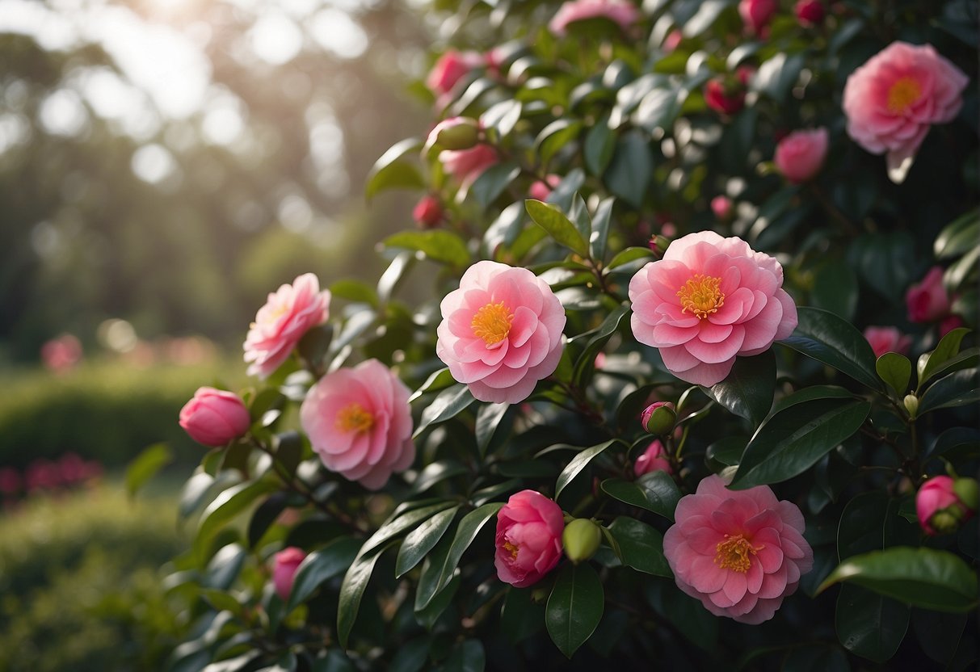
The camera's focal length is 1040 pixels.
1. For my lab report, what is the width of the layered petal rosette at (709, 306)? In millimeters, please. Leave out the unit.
85
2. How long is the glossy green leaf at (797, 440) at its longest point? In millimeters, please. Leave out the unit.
86
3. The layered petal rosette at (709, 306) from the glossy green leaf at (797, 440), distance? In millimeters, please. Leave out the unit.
86
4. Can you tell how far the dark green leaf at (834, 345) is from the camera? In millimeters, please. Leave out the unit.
596
